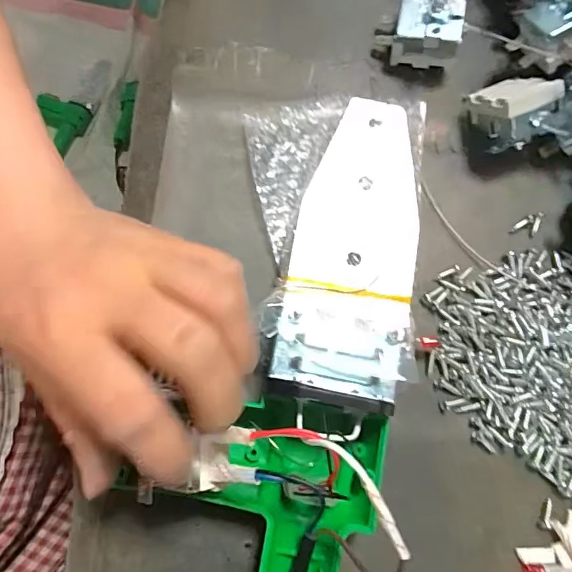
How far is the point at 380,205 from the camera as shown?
0.222 metres

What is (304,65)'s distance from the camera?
0.259 m

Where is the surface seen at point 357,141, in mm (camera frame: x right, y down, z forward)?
(37, -74, 230)

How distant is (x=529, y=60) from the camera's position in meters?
0.240

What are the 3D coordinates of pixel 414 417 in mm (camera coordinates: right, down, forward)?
(66, 68, 228)

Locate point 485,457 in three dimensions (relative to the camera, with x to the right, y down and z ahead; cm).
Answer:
(10.0, 8.6, 22.2)

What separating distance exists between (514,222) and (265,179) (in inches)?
5.56

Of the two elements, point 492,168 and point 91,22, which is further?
point 91,22

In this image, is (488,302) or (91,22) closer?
(488,302)

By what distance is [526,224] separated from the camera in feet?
0.817

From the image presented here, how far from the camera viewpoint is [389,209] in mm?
222

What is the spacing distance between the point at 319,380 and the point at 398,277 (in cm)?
6.2

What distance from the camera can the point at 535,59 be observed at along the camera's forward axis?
0.781 feet

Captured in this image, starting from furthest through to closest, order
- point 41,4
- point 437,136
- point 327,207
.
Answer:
point 41,4
point 437,136
point 327,207

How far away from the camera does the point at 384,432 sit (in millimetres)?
203

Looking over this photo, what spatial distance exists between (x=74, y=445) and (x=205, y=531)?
82 millimetres

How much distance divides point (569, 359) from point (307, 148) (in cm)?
17.4

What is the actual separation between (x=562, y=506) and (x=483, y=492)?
0.041 metres

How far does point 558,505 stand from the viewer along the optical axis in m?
0.220

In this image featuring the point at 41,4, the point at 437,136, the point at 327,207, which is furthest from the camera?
the point at 41,4

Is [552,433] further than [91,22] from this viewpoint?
No

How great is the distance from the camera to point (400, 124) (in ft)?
0.770

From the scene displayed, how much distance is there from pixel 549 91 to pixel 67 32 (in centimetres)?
120.4
